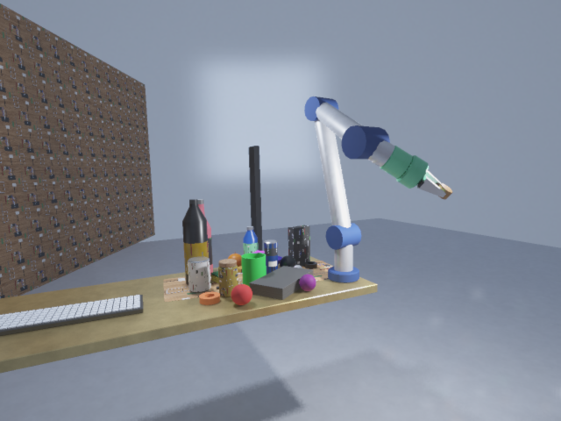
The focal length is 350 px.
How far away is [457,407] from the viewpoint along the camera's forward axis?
150.4 cm

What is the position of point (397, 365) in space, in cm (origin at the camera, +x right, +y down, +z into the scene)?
(62.2, 82.2, 183.6)

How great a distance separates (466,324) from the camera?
2.296 m

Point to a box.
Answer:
(280, 282)

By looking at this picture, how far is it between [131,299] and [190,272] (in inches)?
7.75

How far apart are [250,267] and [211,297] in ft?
0.606

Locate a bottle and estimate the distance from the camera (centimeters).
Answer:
[195, 234], 123.6 centimeters

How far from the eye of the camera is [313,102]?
1278 mm

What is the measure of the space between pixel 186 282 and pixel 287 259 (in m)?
0.395

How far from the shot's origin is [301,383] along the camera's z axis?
5.570 feet

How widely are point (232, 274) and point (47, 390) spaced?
1.322 meters

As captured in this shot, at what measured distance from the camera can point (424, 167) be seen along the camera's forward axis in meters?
0.911

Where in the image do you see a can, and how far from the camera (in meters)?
(271, 255), 1.338 meters

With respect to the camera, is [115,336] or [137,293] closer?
[115,336]

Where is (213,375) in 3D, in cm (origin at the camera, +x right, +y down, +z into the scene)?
(-34.6, 85.2, 178.2)

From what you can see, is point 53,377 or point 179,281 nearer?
point 179,281

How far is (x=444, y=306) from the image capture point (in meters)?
2.594

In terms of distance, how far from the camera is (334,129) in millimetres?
1088

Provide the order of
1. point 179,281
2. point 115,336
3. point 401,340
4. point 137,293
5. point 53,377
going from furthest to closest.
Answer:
point 401,340
point 53,377
point 179,281
point 137,293
point 115,336

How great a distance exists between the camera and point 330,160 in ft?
4.154
